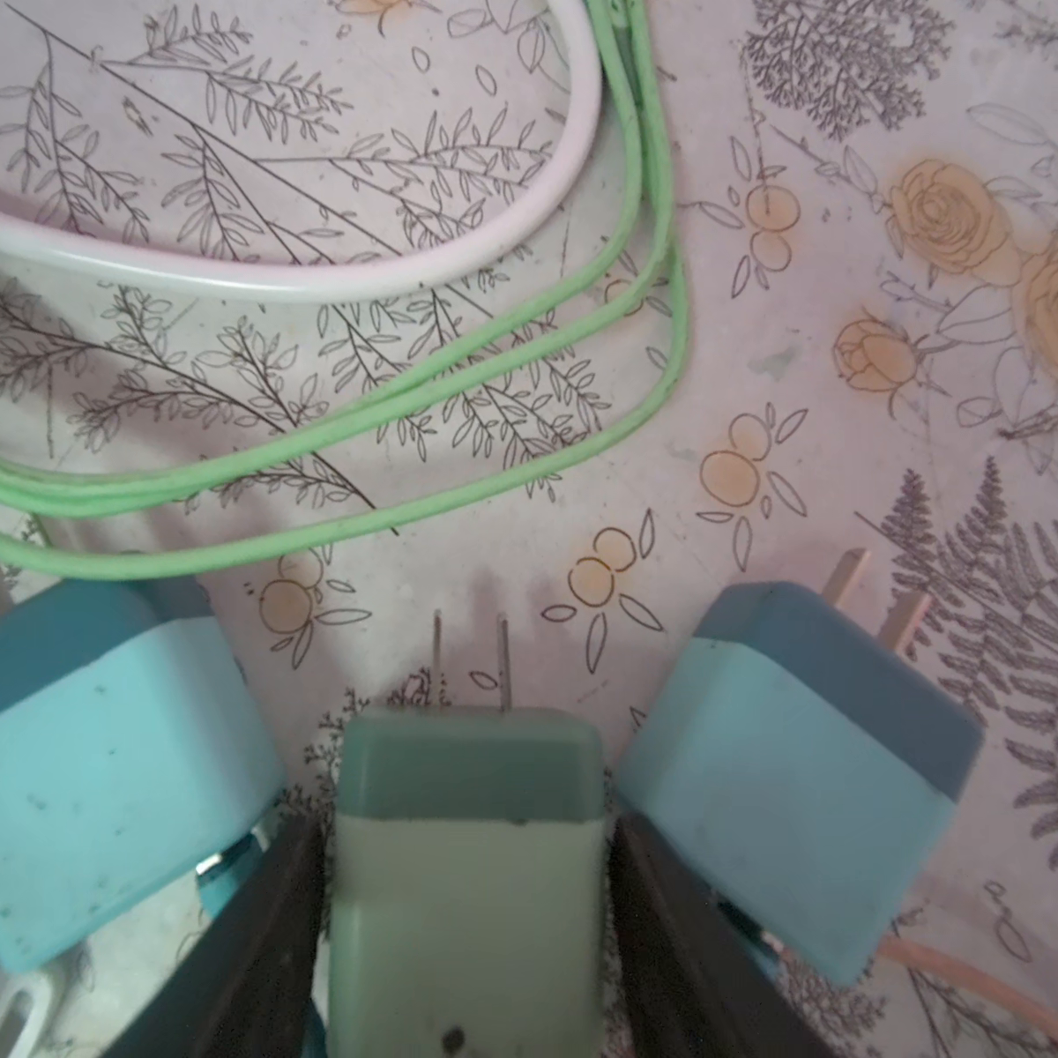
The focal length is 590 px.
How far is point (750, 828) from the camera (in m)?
0.086
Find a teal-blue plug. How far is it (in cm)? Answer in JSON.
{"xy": [78, 786], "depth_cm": 8.4}
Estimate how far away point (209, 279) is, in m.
0.116
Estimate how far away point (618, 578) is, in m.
0.122
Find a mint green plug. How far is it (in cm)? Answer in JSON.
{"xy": [466, 879], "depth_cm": 8.1}
